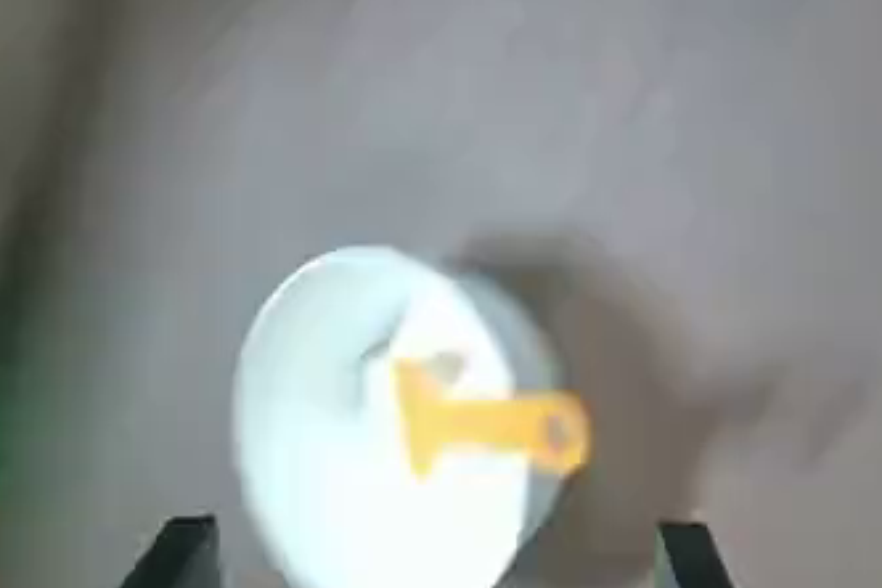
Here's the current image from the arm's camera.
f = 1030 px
Query: Advance the TCP 10 centimetres along its approach direction: would it remain short of the light brush located at (491, 427)? Answer yes or no.
Result: Yes
Query: Verify: TCP axis passes within 1.2 centimetres of the light brush located at (491, 427). Answer yes or no.
Result: No
